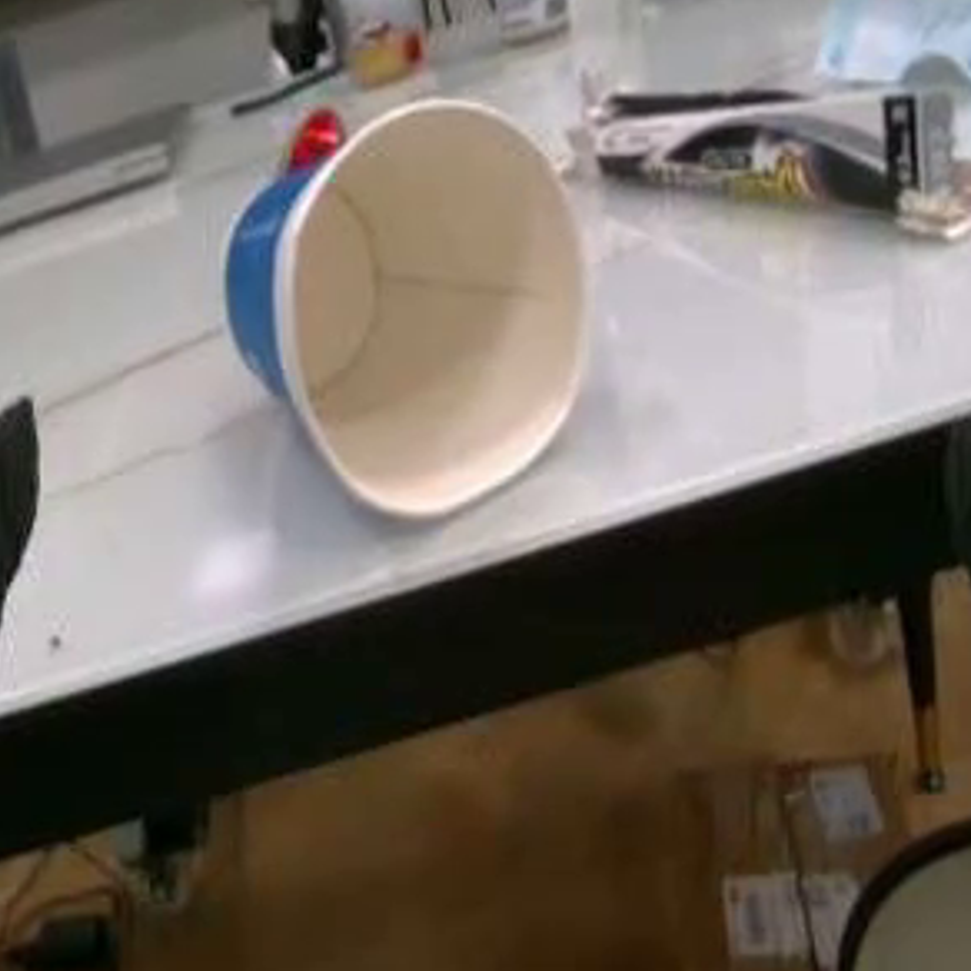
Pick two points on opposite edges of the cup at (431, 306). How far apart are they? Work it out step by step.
Real span ≈ 9.0 cm
Endpoints: (282, 397), (569, 223)
Span in pixels = √((569 − 282)² + (397 − 223)²) = 336 px
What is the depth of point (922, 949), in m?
0.631
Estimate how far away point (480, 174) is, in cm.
30.7
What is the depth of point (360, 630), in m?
0.283
